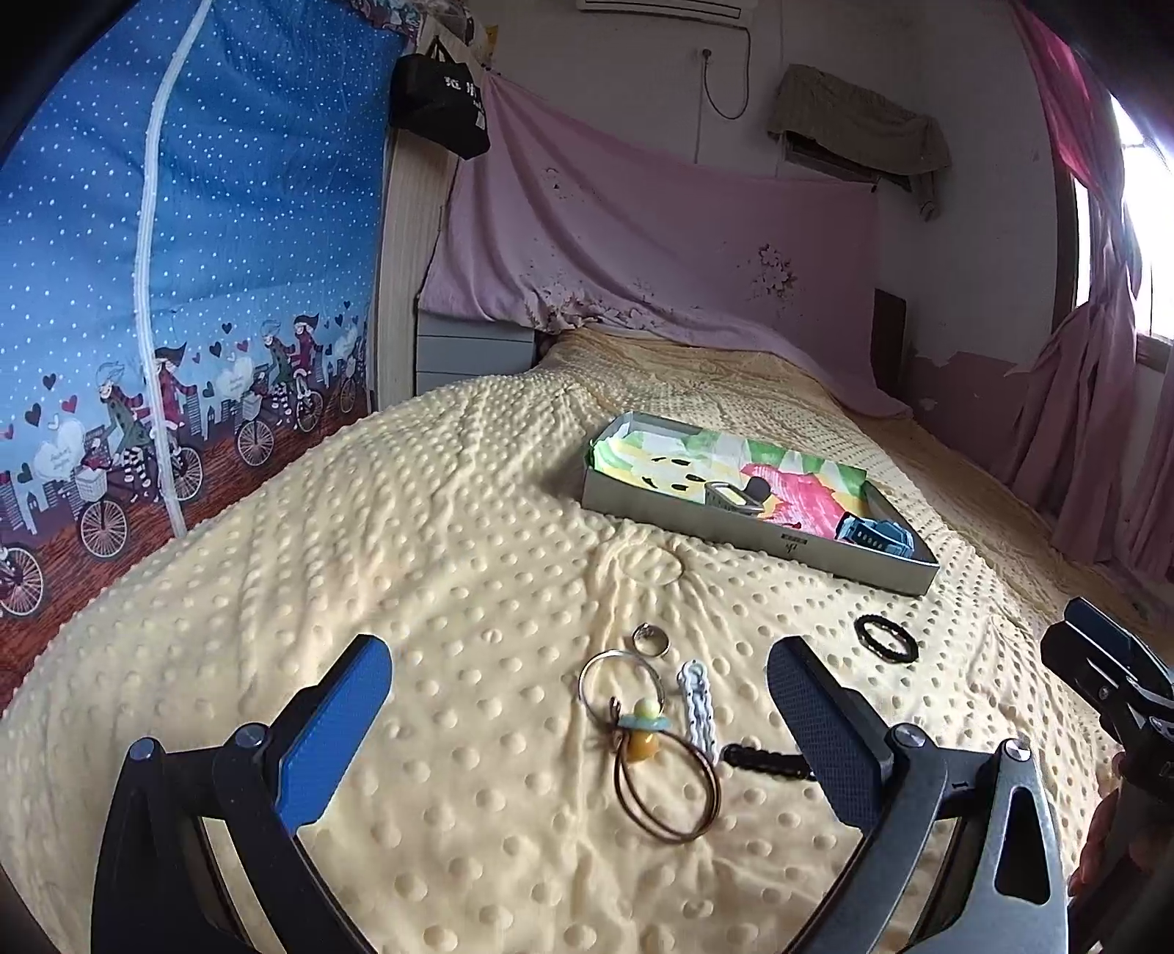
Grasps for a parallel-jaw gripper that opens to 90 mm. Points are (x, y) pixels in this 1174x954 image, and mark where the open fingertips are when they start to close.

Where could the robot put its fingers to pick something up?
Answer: [[647, 678], [737, 689]]

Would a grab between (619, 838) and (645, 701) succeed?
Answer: Yes

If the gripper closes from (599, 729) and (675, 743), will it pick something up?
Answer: Yes

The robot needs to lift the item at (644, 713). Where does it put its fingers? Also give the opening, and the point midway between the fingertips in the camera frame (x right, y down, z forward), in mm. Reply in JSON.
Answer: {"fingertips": [[616, 851], [652, 694]], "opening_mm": 86, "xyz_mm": [25, 110, 174]}

